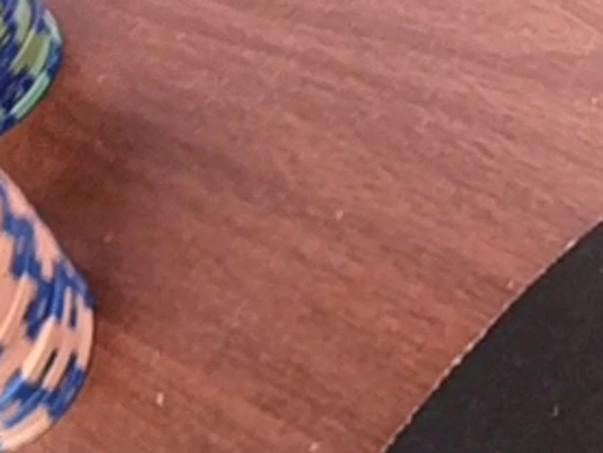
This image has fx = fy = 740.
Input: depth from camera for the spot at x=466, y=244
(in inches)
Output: It's 4.8in away.
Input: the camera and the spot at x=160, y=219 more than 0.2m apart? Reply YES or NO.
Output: NO
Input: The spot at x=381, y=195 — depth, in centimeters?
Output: 12.9cm.
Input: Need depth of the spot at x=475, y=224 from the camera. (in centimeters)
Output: That's 12.3cm.
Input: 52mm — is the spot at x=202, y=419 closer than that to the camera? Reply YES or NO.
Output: NO
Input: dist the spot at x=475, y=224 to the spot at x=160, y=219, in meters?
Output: It's about 0.056m.
